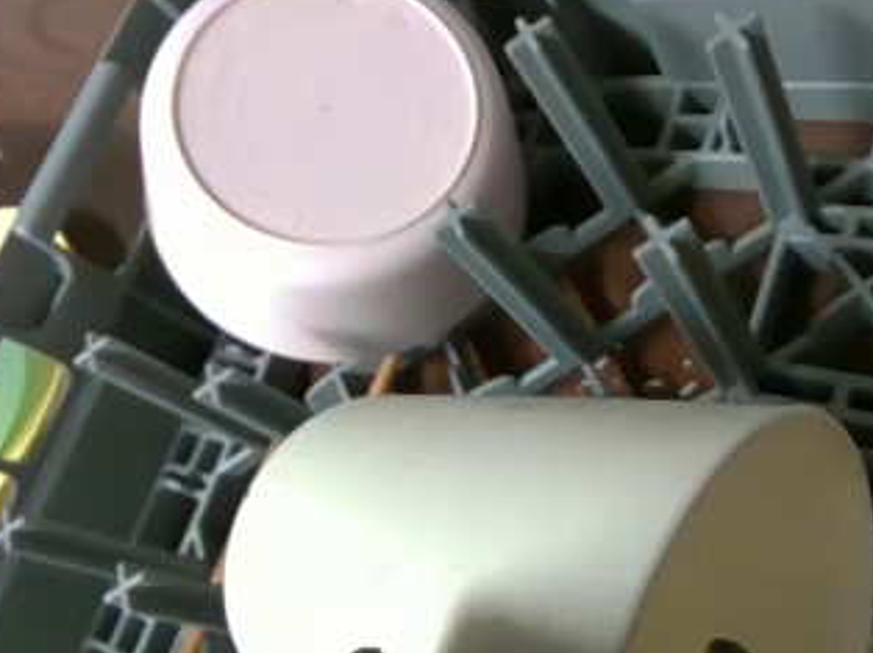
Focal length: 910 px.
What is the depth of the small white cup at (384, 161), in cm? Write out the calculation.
Physical size ≈ 10.2 cm
Edge pixels: (143, 161), (521, 161)
Size in the image = 521 - 143 = 378 px
Distance = focal length · physical size / size in the image = 910 · 10.2 / 378 = 24.6 cm
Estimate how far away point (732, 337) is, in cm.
22.3
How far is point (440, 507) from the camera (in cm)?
11.3
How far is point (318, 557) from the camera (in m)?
0.125
